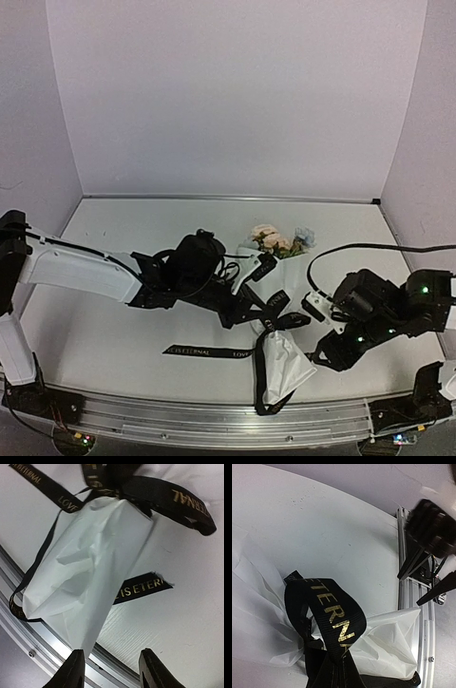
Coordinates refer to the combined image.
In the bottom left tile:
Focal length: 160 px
> How far forward of the tool tip is the paper @ (91, 570), along the tool axis? Tell me briefly.
Approximately 5.2cm.
> what depth is the ribbon @ (176, 497) at
Tell me briefly.
Roughly 13.1cm.
> Tell me how to nudge the arm so it's aiming right at the paper @ (91, 570). Tell me briefly.
That's 1.7cm to the left and 3.5cm up.
> The ribbon @ (176, 497) — how much sideways and how much up or down to line up? Tell me briefly.
The move is 5.8cm to the right and 9.4cm up.
